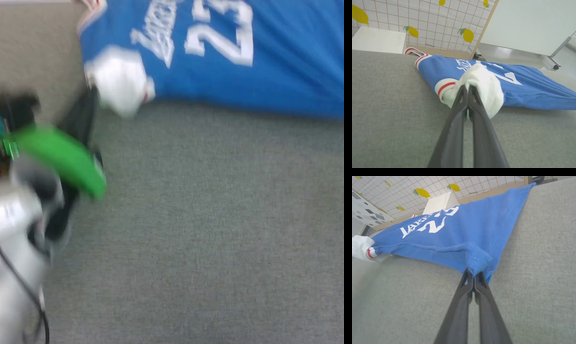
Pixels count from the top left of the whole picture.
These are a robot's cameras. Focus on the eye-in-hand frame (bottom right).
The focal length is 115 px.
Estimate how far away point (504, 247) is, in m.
0.175
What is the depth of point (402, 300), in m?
0.229
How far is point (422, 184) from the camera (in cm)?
78.2
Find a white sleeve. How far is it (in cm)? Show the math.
Location: (357, 247)
Endpoints: (361, 259), (368, 236)
Size in the image = √((368 - 361)² + (259 - 236)²) = 24 px
Actual size ≈ 5.5 cm
Distance = focal length × actual size / size in the image = 115 × 5.5 / 24 = 26.4 cm
